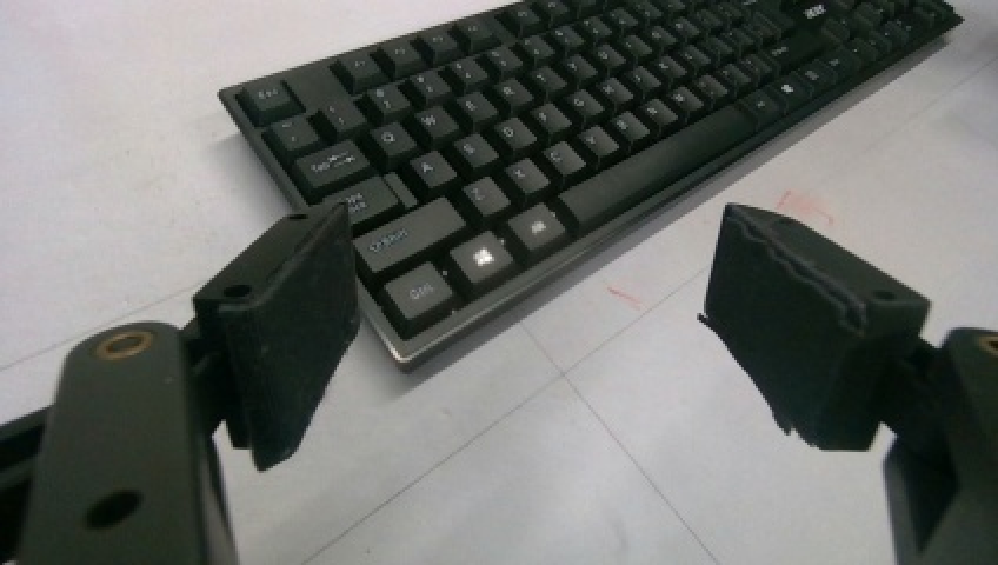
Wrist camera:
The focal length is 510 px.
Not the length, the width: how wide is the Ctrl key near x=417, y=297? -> 21 mm
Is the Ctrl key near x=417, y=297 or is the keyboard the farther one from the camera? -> The keyboard
